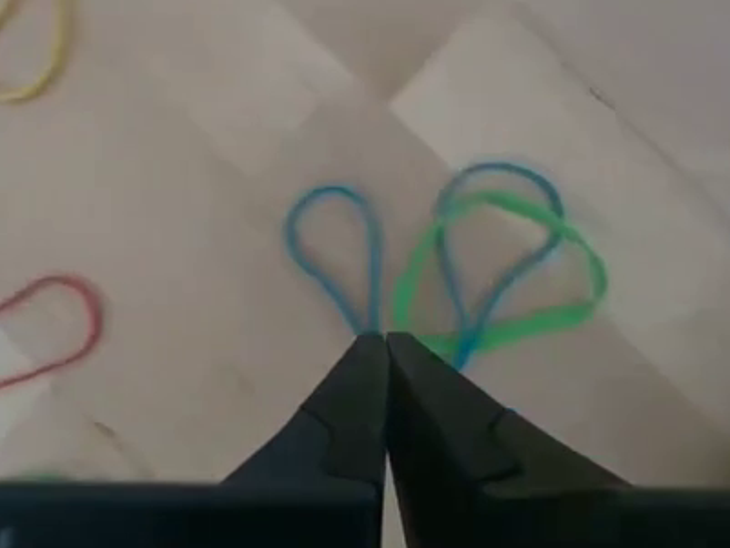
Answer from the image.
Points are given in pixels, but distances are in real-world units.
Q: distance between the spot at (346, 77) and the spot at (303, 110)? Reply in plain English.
Roughly 16 mm in a straight line.
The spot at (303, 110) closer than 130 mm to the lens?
no
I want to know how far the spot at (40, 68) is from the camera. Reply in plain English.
About 175 mm.
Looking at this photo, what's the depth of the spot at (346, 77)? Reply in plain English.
176 mm, roughly.
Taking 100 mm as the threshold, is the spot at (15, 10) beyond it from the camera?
yes
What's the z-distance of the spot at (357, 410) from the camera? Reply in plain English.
Estimated at 70 mm.
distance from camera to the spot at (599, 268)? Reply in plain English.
It's roughly 185 mm from the lens.
